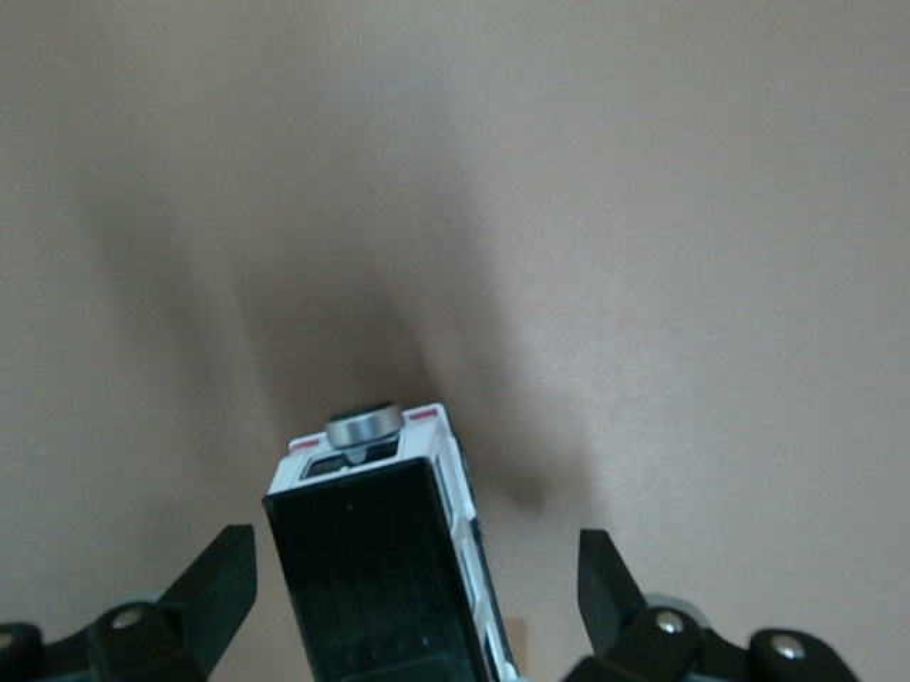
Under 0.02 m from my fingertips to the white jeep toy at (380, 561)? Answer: No
